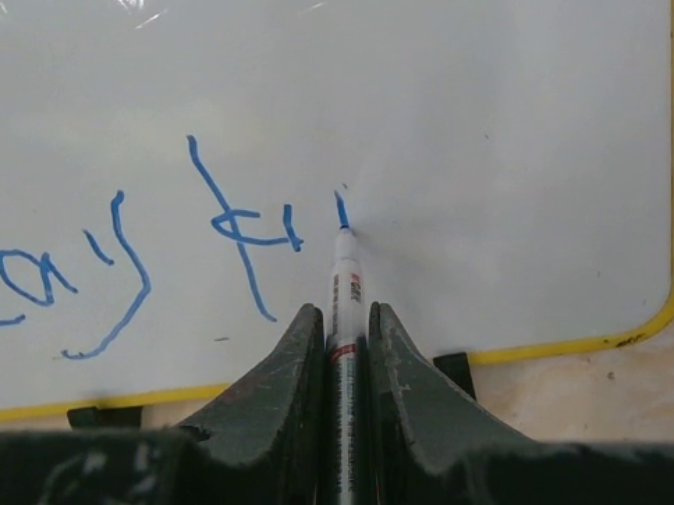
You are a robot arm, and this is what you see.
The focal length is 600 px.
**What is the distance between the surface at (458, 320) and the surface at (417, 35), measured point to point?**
Approx. 4.1 in.

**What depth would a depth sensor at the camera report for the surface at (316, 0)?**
Approx. 6.9 in.

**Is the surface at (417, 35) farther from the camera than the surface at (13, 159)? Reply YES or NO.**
NO.

